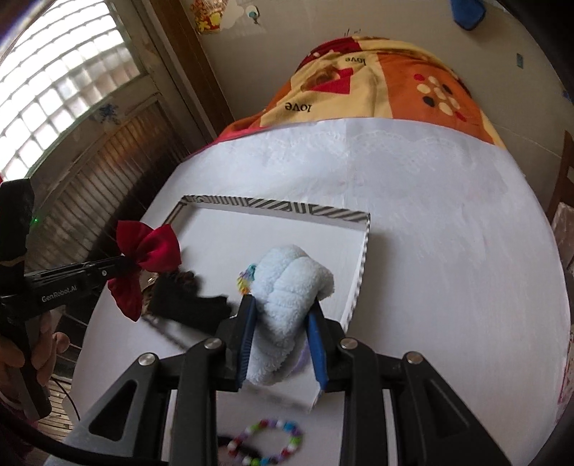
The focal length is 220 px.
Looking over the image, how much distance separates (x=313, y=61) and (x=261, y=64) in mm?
197

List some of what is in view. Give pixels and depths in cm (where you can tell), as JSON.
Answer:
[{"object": "red bow", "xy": [151, 251], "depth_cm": 19.8}, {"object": "multicoloured bead bracelet", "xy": [269, 441]}, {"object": "pale blue fluffy scrunchie", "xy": [287, 287], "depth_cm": 11.1}]

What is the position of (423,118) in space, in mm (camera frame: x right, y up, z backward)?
(253, 218, -269)

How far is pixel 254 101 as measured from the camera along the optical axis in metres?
0.66

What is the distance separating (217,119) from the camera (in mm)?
684

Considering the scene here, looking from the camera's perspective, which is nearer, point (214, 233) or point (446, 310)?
point (446, 310)

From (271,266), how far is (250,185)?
0.28 m

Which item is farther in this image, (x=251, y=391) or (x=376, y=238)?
(x=376, y=238)

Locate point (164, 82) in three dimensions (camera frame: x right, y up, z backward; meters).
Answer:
(-0.344, 0.500, -0.470)

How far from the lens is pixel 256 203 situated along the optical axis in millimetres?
320

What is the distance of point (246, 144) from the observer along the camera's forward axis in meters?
0.40

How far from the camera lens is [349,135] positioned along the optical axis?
0.31 meters

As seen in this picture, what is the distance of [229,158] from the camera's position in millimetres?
406

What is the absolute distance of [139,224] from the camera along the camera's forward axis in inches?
8.04

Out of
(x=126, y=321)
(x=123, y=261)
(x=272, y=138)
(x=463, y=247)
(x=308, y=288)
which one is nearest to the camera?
(x=308, y=288)

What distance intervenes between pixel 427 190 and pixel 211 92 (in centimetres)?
73.0

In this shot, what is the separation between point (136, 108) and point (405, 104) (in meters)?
0.64

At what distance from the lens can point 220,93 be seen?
64.0cm
